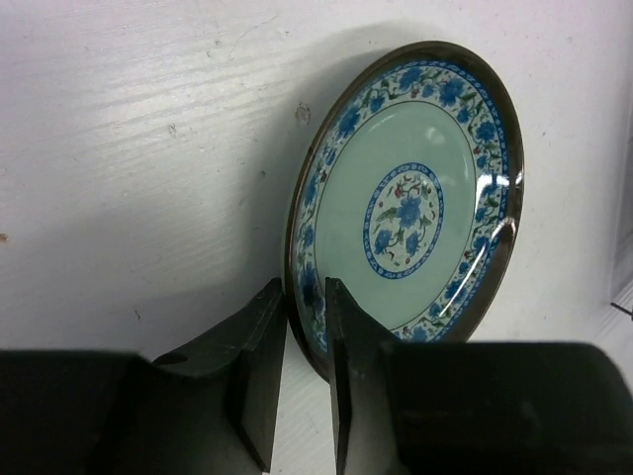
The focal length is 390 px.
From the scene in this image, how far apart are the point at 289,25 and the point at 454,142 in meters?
0.10

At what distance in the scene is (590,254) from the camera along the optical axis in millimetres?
321

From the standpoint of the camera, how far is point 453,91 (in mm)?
166

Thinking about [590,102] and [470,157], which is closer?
[470,157]

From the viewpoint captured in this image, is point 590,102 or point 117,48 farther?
point 590,102

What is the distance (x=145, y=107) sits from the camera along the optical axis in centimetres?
11.1

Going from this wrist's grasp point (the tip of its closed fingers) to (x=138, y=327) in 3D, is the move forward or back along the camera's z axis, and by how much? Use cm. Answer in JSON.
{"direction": "back", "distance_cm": 2.5}

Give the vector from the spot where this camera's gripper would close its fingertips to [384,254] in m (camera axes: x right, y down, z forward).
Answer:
(0.035, -0.011, 0.025)

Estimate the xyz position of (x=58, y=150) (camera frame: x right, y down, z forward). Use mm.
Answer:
(-69, -24, 102)

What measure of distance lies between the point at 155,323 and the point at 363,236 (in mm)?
87

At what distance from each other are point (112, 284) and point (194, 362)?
64mm

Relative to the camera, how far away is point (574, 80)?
239 mm

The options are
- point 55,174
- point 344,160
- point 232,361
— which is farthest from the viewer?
point 344,160

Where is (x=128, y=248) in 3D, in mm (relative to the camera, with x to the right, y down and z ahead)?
(-58, 2, 117)

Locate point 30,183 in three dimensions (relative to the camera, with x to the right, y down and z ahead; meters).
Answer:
(-0.076, -0.015, 0.100)

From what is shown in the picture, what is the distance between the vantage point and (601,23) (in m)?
0.24

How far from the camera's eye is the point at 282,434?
6.76 inches

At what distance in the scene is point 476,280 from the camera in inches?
8.36

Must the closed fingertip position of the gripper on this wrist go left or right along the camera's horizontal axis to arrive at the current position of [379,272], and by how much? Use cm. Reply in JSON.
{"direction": "right", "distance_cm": 3.3}

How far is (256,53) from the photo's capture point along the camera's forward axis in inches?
4.91

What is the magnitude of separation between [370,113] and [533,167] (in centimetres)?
14.4

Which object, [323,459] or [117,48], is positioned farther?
[323,459]

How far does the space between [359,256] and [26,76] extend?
4.87 inches

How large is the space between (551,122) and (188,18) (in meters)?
0.22

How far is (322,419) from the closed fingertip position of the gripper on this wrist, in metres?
0.08

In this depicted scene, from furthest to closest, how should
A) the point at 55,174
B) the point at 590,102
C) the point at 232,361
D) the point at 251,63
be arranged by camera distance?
the point at 590,102 → the point at 251,63 → the point at 55,174 → the point at 232,361

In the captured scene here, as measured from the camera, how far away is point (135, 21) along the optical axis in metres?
0.10
